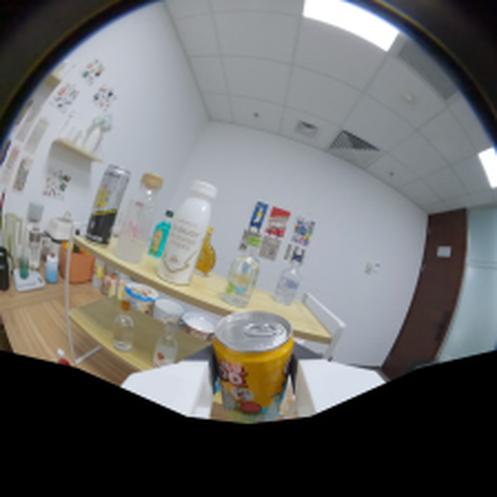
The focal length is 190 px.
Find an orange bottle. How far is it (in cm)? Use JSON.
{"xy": [207, 254], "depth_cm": 36.6}
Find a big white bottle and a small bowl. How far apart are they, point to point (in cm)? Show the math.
Big white bottle: pixel (189, 231), depth ≈ 25.1 cm
Small bowl: pixel (200, 325), depth ≈ 67.0 cm
Gap in the image plane ≈ 32.0 cm
Depth gap = 67.0 − 25.1 = 41.9 cm
Straight-line distance = √(gap in the image plane² + depth gap²) = √(32.0² + 41.9²) = 52.7 cm
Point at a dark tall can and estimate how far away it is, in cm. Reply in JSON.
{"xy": [107, 205], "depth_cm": 26.0}
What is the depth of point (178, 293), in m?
0.235
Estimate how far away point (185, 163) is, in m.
2.039
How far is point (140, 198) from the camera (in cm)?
26.0
